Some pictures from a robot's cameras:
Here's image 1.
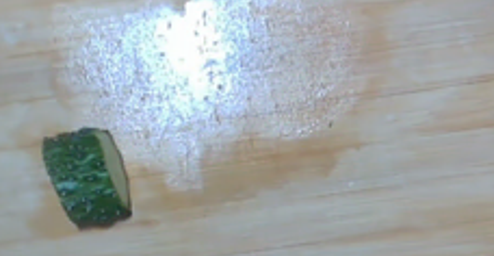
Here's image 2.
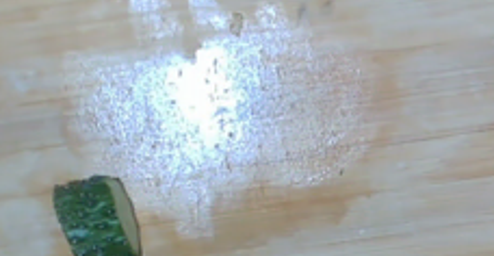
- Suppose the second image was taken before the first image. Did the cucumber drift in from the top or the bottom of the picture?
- the bottom
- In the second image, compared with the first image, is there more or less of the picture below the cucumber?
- less
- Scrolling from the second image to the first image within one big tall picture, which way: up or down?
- down
